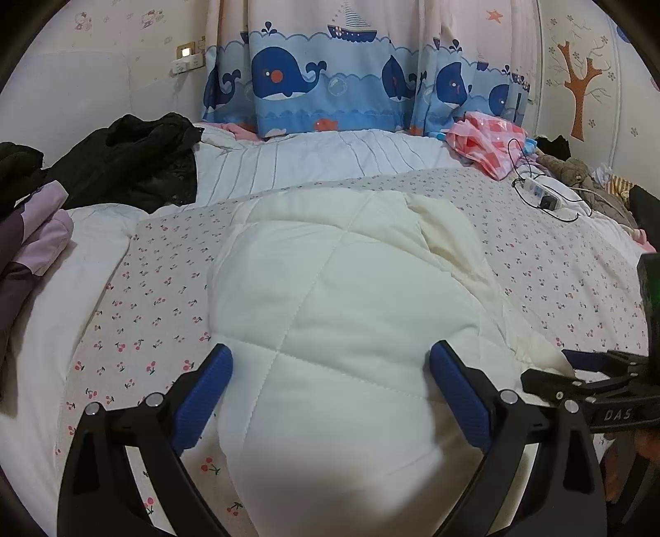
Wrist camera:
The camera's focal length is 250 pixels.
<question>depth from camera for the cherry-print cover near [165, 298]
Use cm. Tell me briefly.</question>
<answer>Roughly 30.4 centimetres.</answer>
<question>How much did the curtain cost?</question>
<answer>Can't tell from the photo.</answer>
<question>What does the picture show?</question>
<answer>A robot gripper reaches over a bed with a bunched cream quilted item on it, with dark clothes to the left, a pink checked cloth and cables to the right, and a whale-print curtain behind.</answer>
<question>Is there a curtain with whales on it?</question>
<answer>Yes, a blue and white curtain with whales hangs at the back.</answer>
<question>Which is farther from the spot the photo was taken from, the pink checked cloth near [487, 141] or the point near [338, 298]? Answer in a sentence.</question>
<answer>The more distant is the pink checked cloth.</answer>
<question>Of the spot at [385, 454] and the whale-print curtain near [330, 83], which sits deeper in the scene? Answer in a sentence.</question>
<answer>The whale-print curtain near [330, 83] sits farther back.</answer>
